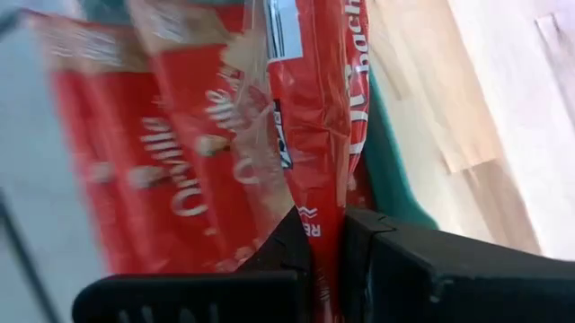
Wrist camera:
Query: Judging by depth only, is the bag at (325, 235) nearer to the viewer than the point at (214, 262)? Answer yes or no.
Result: yes
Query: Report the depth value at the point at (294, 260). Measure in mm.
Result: 64
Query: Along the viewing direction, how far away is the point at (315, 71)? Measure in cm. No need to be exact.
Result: 7
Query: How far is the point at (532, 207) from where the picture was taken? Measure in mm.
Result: 194
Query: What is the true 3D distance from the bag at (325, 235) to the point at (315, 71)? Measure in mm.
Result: 42
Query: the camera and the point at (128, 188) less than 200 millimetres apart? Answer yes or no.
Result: yes
